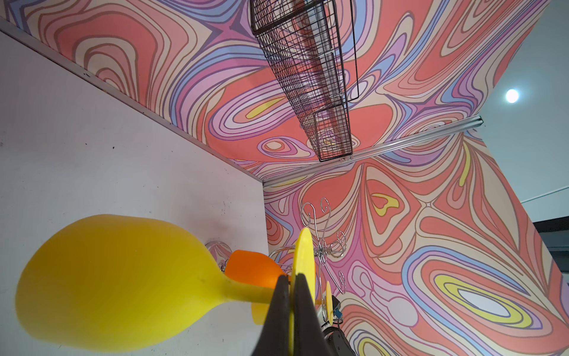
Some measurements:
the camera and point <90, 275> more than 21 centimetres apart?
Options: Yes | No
No
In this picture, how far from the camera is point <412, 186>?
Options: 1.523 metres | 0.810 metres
0.810 metres
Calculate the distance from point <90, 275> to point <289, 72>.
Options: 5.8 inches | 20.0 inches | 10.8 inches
20.0 inches
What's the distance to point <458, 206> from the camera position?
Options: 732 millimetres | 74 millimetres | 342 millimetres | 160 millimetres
732 millimetres
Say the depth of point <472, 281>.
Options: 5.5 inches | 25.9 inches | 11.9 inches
25.9 inches
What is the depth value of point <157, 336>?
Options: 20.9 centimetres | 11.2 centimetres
11.2 centimetres
